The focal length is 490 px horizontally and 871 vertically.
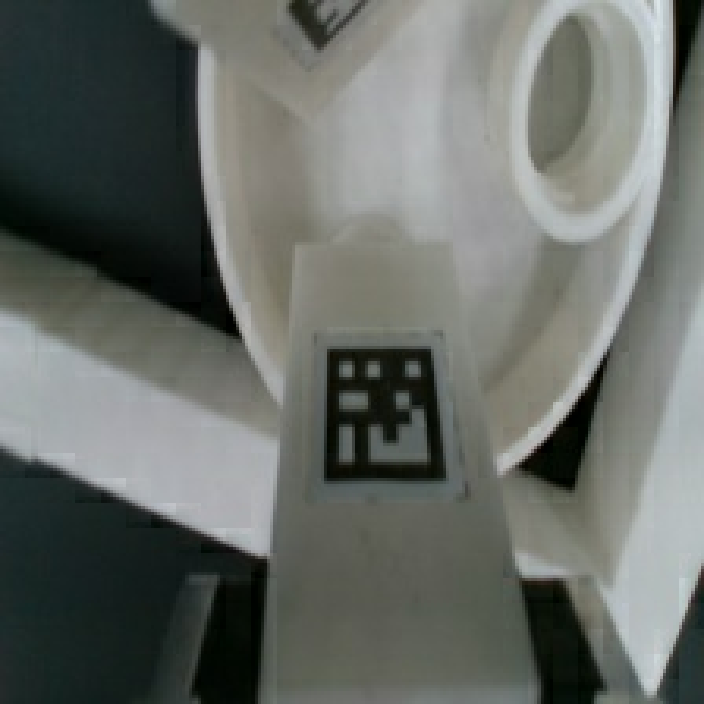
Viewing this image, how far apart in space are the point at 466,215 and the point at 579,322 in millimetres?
35

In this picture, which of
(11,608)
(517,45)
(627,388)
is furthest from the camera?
(11,608)

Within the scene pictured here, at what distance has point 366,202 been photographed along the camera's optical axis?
14.2 cm

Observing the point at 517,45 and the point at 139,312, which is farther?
the point at 139,312

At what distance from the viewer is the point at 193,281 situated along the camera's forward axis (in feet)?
0.496

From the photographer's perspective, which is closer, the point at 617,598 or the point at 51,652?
the point at 617,598

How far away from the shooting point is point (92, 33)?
139 millimetres

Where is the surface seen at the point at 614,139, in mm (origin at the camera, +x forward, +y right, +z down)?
(127, 65, -30)

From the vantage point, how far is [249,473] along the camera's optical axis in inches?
5.30

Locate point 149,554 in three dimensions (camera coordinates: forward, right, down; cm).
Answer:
(17.0, -7.1, 4.0)

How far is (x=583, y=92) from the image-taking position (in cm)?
13.1

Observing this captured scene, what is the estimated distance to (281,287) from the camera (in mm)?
143

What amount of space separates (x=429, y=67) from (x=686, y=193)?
0.220ft

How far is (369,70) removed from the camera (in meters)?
0.134

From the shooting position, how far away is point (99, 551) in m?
0.171

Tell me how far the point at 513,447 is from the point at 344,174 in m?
0.064

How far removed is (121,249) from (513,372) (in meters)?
0.119

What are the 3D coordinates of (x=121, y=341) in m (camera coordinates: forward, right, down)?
(0.139, -0.066, -0.001)

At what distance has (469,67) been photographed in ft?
0.434

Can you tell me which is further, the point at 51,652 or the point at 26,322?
the point at 51,652

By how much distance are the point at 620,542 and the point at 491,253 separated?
0.186 ft

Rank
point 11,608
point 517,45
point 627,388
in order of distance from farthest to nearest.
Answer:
point 11,608, point 627,388, point 517,45

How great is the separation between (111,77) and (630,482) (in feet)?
0.517
